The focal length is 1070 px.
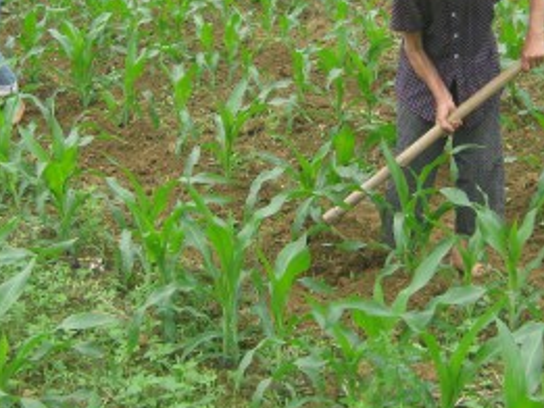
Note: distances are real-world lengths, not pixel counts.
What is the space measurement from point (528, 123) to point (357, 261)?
1.48m

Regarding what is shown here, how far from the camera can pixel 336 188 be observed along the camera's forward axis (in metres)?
3.58

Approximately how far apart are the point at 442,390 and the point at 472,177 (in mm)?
1248

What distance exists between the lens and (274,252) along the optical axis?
12.7ft

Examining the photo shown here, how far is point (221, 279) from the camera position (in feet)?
10.1

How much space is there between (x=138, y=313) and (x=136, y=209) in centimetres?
50

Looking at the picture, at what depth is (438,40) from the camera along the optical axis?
3.48 m

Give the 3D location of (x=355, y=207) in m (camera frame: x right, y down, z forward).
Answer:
(0.31, 0.01, 3.98)

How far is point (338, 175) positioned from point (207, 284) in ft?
2.05

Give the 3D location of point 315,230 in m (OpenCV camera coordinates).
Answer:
(0.15, 0.09, 3.65)

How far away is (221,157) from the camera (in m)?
4.20

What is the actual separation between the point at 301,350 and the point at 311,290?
0.29 m

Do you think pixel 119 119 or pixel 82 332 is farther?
pixel 119 119

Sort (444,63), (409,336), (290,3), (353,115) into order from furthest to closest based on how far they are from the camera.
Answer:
(290,3) → (353,115) → (444,63) → (409,336)

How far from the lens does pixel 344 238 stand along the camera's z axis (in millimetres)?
3787

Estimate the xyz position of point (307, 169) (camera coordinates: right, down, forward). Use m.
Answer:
(0.12, -0.12, 3.63)

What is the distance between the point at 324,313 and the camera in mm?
3019

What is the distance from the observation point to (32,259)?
307 centimetres

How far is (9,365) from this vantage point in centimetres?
277

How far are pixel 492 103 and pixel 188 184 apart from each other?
3.46 ft

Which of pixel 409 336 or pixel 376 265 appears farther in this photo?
pixel 376 265

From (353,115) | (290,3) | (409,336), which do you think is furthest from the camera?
(290,3)

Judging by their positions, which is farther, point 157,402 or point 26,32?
point 26,32
